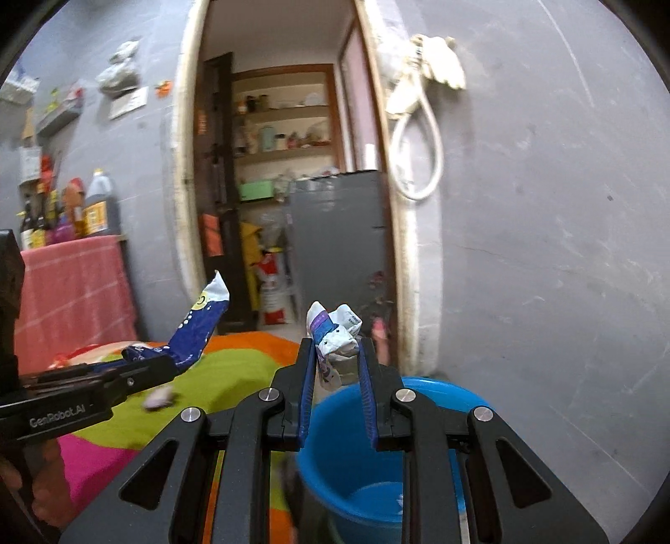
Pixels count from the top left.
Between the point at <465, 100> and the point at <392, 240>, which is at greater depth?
the point at <392, 240>
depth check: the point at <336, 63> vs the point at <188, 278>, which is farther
the point at <336, 63>
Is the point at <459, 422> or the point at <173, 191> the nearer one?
the point at <459, 422>
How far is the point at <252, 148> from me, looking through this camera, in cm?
178.4 cm
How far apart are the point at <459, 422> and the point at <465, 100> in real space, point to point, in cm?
75.9 cm
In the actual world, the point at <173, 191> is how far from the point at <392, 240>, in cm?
76.0 cm
